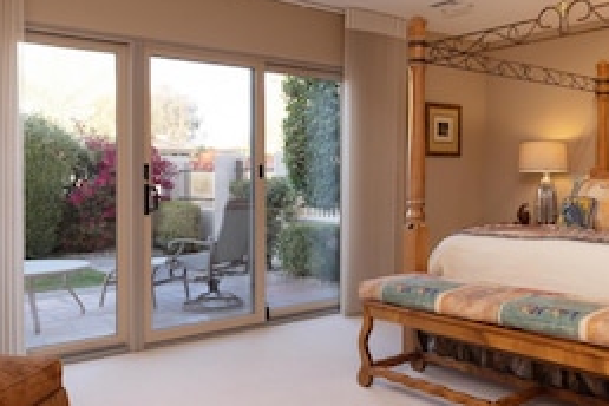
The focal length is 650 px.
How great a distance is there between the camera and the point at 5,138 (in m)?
3.74

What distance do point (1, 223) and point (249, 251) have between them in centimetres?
167

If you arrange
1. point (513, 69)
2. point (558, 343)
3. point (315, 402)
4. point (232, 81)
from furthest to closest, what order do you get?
1. point (513, 69)
2. point (232, 81)
3. point (315, 402)
4. point (558, 343)

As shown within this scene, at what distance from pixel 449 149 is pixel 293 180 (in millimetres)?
1692

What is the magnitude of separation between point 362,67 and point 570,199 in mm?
1895

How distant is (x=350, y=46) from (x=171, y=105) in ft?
4.87

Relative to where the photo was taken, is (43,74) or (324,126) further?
(324,126)

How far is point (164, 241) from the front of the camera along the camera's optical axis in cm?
451

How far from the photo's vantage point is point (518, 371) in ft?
10.8

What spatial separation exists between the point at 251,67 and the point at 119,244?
154 centimetres

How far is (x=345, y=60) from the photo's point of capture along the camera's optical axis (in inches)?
200

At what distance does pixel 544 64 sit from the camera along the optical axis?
5.62 metres

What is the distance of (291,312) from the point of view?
5.11 meters

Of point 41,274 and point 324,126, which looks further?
point 324,126

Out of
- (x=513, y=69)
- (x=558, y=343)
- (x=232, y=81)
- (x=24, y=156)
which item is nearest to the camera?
(x=558, y=343)

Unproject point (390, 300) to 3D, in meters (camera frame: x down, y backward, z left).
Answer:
(0.50, -3.30, -0.46)

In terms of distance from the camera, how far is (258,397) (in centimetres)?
335

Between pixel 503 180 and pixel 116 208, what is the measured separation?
3.53 metres

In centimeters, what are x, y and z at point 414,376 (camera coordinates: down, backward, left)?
(94, -348, -61)

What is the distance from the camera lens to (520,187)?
19.1 ft

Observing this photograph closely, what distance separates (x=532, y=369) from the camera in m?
3.21

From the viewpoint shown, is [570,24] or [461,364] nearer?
[461,364]

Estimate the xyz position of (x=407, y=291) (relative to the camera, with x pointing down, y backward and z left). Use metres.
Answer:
(0.44, -3.20, -0.53)
